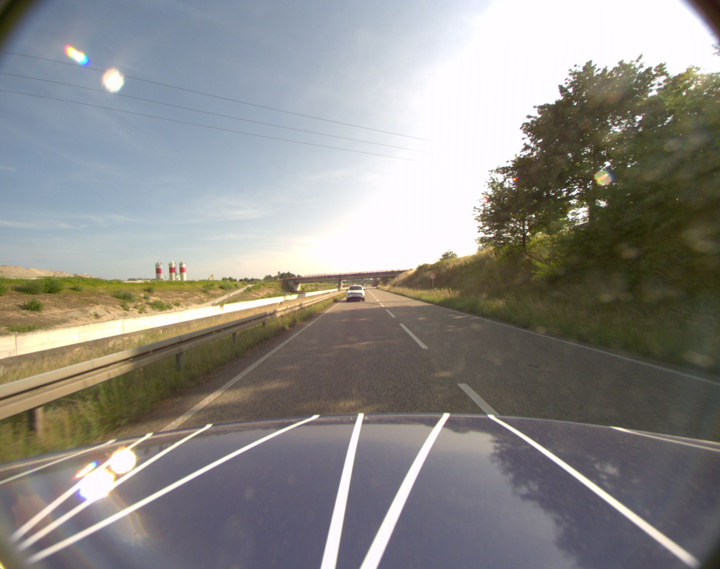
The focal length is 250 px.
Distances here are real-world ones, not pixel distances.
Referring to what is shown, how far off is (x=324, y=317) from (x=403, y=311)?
15.1ft

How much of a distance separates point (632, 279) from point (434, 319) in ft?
23.3

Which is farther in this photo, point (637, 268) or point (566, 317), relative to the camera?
point (637, 268)

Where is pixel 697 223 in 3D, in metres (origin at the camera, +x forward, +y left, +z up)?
(7.56, -10.05, 1.90)

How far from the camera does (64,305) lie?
38.0 metres

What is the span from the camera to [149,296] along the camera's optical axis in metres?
56.3

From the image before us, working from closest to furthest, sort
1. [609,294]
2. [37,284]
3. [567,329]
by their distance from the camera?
[567,329] → [609,294] → [37,284]

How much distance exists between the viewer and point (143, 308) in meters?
49.0

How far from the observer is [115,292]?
49.8 metres

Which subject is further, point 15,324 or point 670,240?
point 15,324

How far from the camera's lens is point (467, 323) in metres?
10.2

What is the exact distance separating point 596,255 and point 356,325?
11.3 meters

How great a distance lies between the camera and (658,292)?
26.9 ft

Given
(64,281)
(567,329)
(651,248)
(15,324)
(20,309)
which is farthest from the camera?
(64,281)

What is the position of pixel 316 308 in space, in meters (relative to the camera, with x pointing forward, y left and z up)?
(15.05, 2.68, -1.24)

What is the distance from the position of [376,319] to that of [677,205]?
10.7 meters

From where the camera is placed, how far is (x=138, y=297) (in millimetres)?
54188

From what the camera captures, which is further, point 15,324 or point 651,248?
point 15,324

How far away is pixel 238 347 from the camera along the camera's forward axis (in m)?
6.43

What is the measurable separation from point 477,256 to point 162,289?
75.6m

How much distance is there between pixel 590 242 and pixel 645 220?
2952 mm

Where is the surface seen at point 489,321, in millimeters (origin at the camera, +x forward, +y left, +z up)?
(10428, -5279, -1427)

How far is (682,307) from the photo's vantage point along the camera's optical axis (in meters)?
7.18
